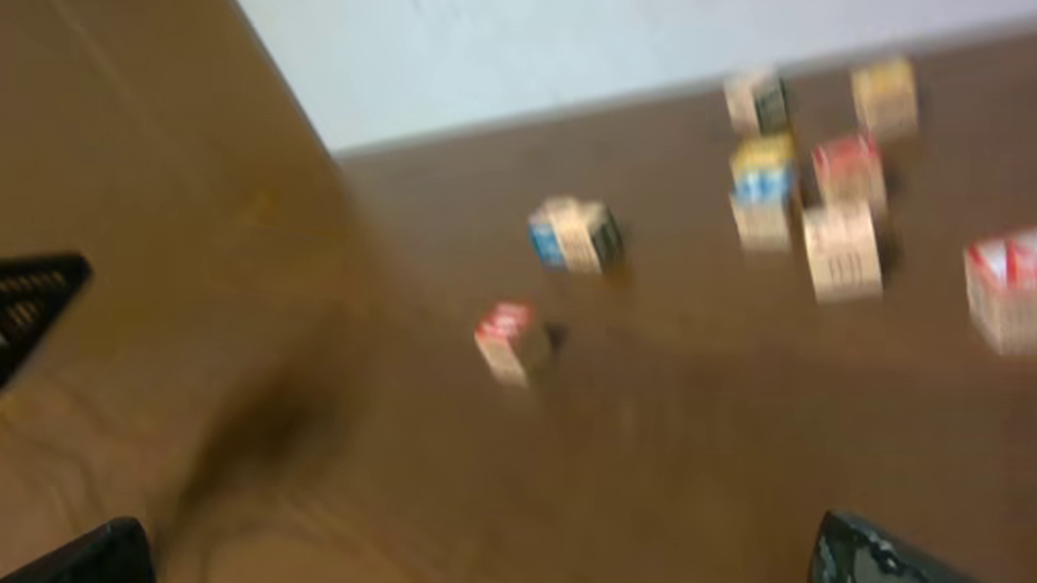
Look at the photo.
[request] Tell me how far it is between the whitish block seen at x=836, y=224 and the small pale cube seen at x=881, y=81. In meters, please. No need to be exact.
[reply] 0.15 m
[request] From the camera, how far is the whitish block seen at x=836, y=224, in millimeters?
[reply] 327 mm
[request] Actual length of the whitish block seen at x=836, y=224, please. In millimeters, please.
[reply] 45 mm
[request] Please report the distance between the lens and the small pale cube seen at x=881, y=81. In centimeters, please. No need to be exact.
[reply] 41 cm
